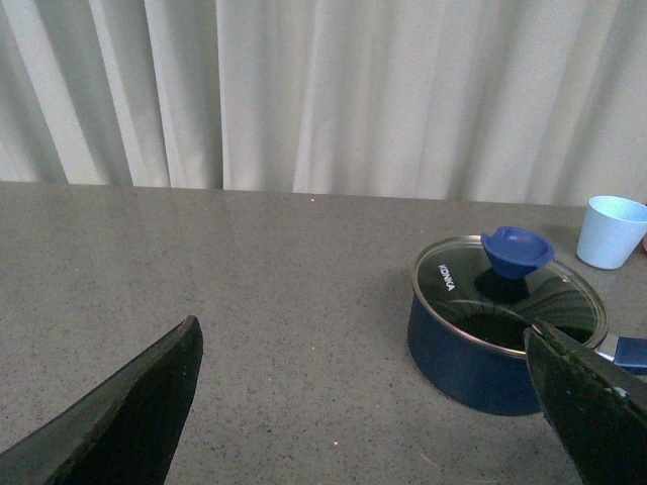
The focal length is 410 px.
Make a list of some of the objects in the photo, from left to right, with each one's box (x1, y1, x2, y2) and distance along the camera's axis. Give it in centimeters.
1. white curtain: [0, 0, 647, 205]; 64.3 cm
2. dark blue cooking pot: [407, 236, 647, 415]; 32.8 cm
3. light blue plastic cup: [576, 196, 647, 270]; 51.7 cm

